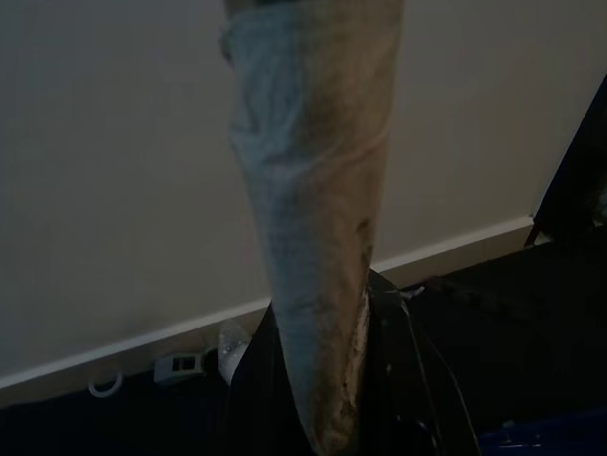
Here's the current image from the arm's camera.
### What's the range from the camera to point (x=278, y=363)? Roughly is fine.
The picture puts point (x=278, y=363) at a depth of 3 in.

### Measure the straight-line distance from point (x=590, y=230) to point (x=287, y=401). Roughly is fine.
The segment joining point (x=590, y=230) and point (x=287, y=401) has a length of 38 in.

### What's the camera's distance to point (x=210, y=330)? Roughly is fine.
In camera coordinates, point (x=210, y=330) has a depth of 27 in.

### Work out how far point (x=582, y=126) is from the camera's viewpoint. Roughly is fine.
The camera sees point (x=582, y=126) at a depth of 27 in.

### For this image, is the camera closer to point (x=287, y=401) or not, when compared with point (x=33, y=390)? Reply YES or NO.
YES

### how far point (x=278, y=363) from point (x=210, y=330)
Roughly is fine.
Going straight from point (x=278, y=363) to point (x=210, y=330) covers 25 in.

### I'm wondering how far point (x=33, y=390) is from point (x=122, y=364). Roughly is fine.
The straight-line distance between point (x=122, y=364) and point (x=33, y=390) is 5 in.

